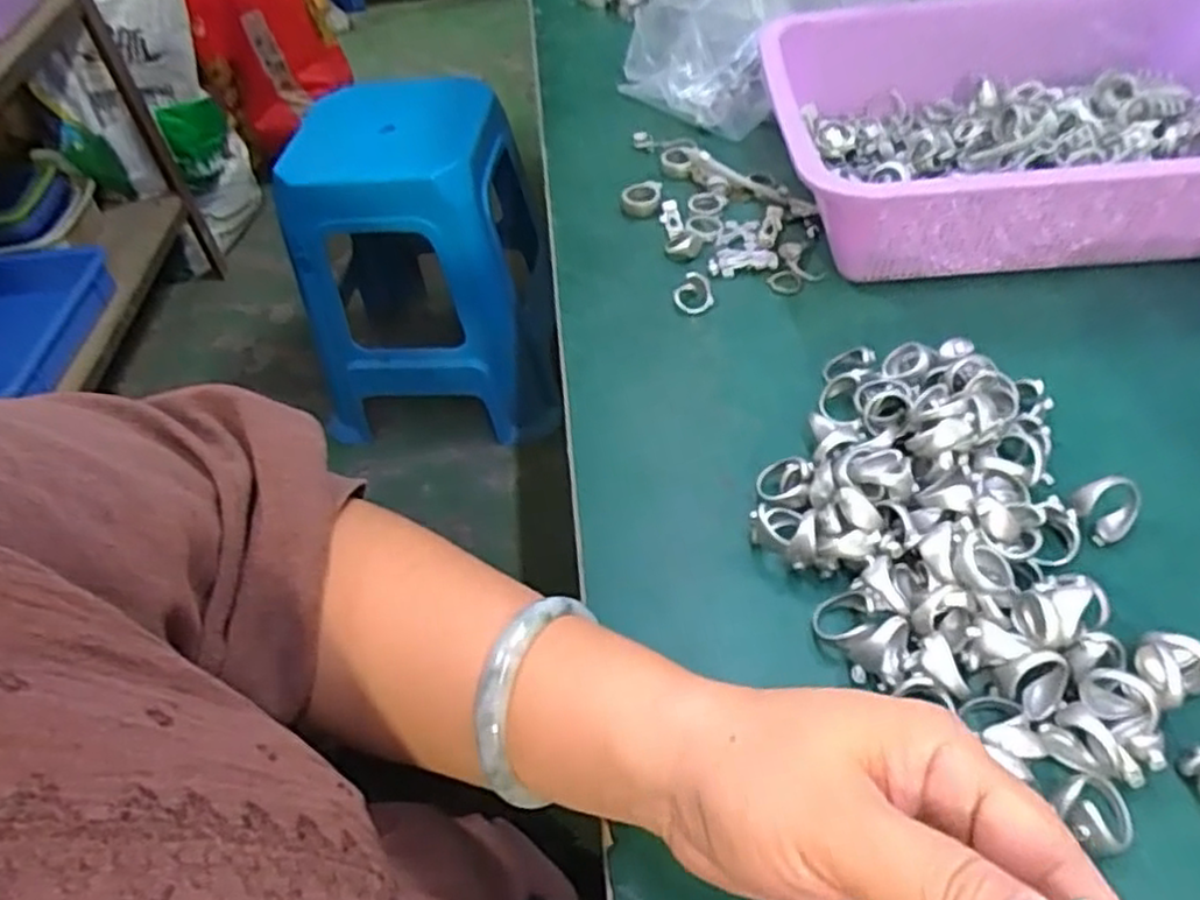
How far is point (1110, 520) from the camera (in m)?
0.35
